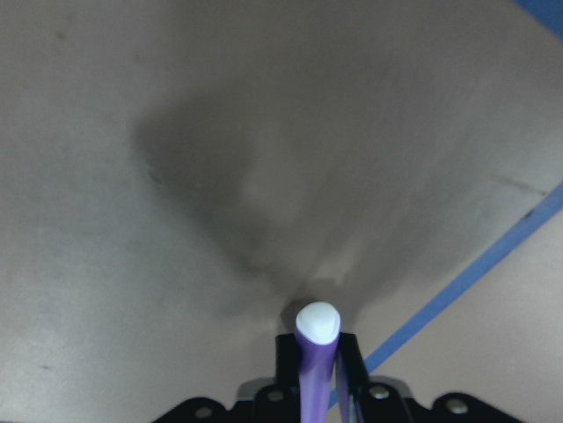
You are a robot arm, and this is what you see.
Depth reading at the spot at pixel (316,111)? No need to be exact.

10 centimetres, roughly.

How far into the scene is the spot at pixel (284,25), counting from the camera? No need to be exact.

9 centimetres from the camera.

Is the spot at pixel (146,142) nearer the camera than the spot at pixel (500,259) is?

yes

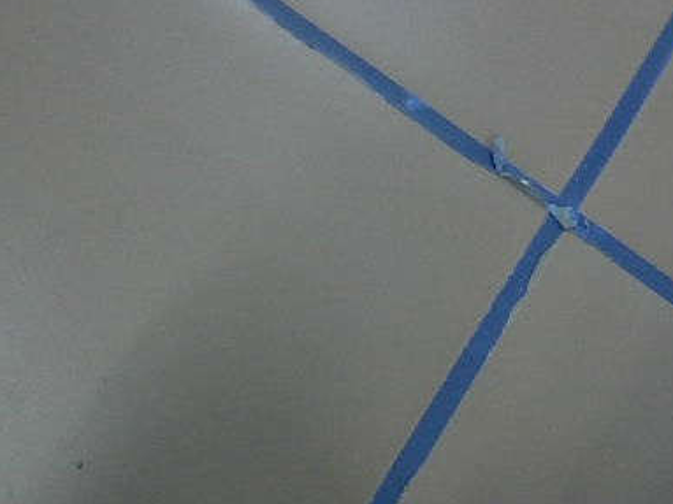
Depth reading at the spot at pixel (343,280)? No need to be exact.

32 centimetres, roughly.

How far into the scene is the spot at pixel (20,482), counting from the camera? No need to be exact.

28 centimetres from the camera.

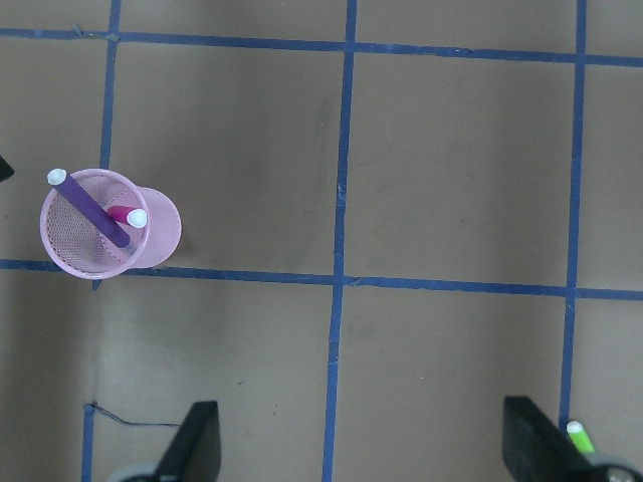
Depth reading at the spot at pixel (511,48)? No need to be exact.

48 centimetres, roughly.

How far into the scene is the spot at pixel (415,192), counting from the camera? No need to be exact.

48 centimetres from the camera.

